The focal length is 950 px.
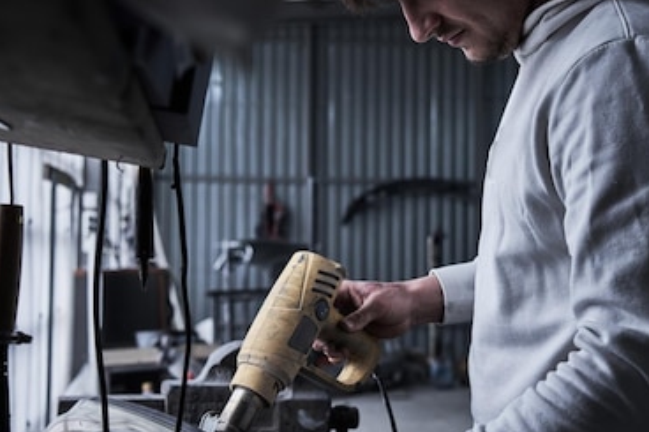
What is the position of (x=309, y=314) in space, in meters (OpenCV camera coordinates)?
(-0.02, 0.16, 1.55)

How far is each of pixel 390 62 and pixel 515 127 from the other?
920 cm

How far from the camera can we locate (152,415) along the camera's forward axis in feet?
4.62

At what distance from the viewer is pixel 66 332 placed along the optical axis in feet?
17.7

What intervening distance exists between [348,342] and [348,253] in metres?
8.31

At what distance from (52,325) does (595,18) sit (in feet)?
13.3

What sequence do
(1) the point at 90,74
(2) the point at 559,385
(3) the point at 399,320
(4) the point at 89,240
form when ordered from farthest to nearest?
1. (4) the point at 89,240
2. (3) the point at 399,320
3. (2) the point at 559,385
4. (1) the point at 90,74

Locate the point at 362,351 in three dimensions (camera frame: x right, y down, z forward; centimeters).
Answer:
(7, 24, 170)

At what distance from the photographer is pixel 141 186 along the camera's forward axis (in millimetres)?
1185

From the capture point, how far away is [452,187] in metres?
9.93

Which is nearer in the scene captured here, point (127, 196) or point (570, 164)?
point (570, 164)

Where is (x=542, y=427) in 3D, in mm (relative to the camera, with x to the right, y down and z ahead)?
(211, 205, 920)

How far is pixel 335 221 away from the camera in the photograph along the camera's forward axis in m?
10.0

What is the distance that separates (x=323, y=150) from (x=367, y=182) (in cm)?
57

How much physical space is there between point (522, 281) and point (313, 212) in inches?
349

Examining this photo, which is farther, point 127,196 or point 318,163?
point 318,163

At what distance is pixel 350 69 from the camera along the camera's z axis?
10.1 meters

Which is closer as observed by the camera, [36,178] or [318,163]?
[36,178]

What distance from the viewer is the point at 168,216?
9995mm

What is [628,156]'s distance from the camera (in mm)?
916

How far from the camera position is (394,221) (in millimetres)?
10031

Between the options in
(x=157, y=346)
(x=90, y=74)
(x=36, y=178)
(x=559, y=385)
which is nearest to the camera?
(x=90, y=74)

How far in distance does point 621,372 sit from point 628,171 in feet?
0.63
